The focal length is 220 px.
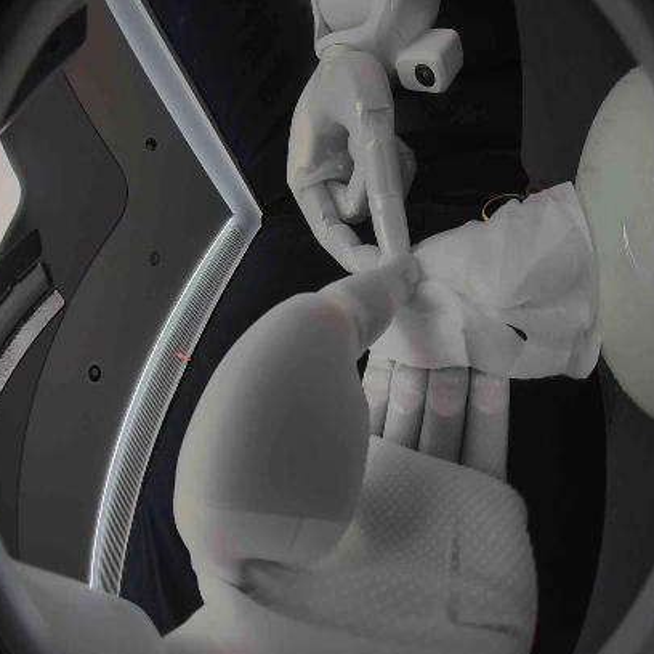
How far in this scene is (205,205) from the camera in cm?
115.7

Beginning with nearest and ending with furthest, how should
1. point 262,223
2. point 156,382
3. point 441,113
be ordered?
point 441,113
point 156,382
point 262,223

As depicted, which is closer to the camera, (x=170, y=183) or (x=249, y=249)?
(x=170, y=183)

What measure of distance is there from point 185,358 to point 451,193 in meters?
1.557

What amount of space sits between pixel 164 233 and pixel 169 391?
28.51 inches

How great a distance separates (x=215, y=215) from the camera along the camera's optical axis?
3.996 ft

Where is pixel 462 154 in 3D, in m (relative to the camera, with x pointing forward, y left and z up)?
(0.790, -0.636, 0.665)

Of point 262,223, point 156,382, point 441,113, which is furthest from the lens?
point 262,223

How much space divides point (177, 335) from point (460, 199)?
61.63 inches

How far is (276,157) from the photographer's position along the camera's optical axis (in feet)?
3.720

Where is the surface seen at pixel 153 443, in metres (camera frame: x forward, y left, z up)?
(0.968, 1.023, -0.534)

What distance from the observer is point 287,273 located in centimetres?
103.4

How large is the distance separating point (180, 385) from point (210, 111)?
137.0cm

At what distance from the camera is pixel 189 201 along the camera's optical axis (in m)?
1.075

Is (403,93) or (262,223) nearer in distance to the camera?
(403,93)

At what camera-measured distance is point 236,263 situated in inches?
52.79

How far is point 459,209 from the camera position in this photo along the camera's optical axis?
76.8 cm

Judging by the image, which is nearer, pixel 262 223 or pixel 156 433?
pixel 156 433

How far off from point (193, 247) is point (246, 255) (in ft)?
1.129

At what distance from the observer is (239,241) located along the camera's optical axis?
1.351m

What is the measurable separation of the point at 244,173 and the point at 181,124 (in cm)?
50.1

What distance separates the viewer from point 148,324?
3.234ft

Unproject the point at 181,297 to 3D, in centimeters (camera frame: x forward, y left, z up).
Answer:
(111.4, 85.1, 14.1)
